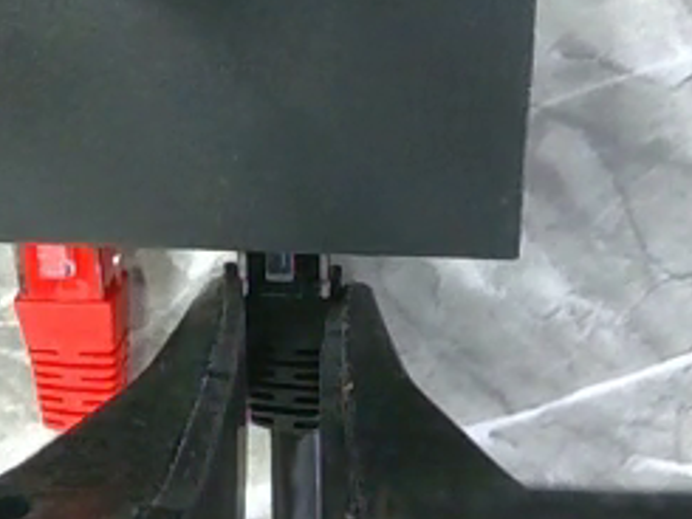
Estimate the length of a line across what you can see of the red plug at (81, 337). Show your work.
True span ≈ 1.3 cm
Edge pixels: (26, 337), (128, 337)
Apparent span = 128 - 26 = 102 px
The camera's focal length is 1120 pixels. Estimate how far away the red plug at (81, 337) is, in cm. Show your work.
Depth = focal length × true span / apparent span = 1120 × 1.3 / 102 = 14.3 cm
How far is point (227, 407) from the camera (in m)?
0.097
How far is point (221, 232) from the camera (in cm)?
13.2
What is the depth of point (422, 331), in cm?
15.6
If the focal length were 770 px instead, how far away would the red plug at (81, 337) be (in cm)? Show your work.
Depth = focal length × true span / apparent span = 770 × 1.3 / 102 = 9.8 cm
